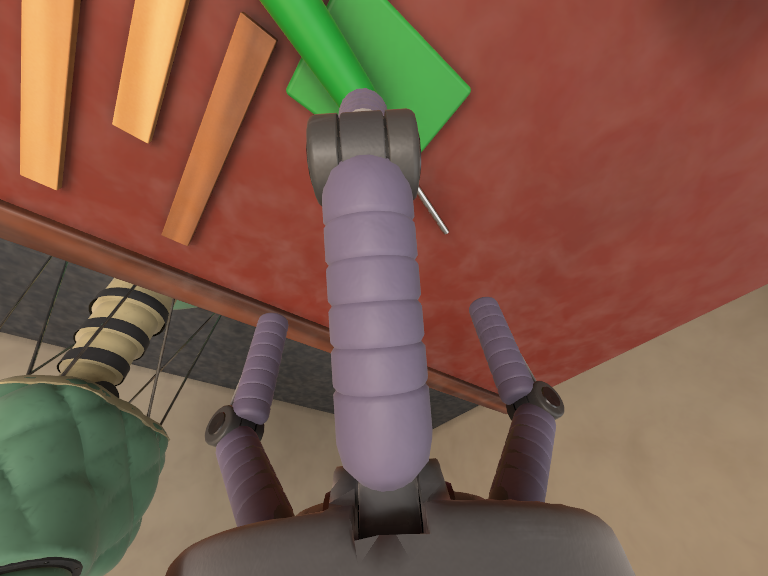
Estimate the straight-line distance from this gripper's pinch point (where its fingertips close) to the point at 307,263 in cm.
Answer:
29.4

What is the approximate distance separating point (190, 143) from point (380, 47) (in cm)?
19.4

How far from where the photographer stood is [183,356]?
1729mm

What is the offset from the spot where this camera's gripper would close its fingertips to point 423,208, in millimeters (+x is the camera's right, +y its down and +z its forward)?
(49, -82, 232)

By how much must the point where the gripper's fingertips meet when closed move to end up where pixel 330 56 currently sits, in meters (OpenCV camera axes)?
(-0.035, -0.156, 0.094)

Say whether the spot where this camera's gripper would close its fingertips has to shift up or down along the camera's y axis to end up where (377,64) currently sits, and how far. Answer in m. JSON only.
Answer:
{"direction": "up", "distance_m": 0.173}

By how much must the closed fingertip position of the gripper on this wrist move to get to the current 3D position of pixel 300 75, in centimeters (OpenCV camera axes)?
(-6.5, -16.5, 12.8)

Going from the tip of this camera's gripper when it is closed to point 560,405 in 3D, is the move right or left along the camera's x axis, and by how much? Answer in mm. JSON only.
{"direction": "right", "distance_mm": 68}

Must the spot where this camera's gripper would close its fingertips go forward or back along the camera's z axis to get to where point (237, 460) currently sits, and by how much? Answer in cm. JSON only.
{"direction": "back", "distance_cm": 3.4}

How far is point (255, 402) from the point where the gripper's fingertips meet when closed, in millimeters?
69

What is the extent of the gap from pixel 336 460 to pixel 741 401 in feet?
7.00

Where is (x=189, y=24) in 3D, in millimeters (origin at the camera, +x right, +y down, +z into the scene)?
(-147, -199, 239)

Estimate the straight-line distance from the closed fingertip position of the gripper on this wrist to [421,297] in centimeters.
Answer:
34.3

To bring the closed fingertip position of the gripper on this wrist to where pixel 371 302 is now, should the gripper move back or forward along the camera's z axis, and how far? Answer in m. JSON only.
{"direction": "back", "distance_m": 0.092}

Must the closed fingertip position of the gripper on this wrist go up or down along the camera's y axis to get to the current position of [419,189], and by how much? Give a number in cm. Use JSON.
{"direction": "up", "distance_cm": 9.0}

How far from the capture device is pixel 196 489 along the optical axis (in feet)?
5.23

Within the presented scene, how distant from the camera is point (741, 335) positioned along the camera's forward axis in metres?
1.45

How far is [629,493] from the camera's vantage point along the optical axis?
1.54m

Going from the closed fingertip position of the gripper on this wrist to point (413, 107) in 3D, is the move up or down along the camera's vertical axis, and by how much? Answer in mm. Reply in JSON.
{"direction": "up", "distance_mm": 152}

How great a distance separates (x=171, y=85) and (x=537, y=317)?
21.55 inches
